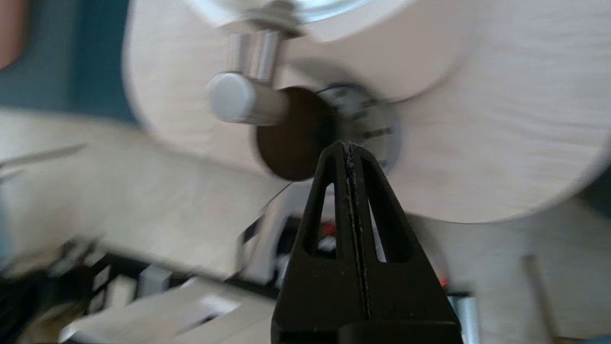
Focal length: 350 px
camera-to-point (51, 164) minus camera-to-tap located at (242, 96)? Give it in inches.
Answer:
by 62.5 inches
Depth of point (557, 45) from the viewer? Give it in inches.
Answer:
Maybe 13.0 inches.
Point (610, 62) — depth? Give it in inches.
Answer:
Maybe 12.3 inches.
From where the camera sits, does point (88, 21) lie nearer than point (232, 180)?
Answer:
yes
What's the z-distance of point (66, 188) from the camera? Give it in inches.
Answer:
It's about 67.7 inches away.
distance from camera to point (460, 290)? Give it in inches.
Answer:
Somewhere near 40.5 inches.
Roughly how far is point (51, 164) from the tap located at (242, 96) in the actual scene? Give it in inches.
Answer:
roughly 79.3 inches
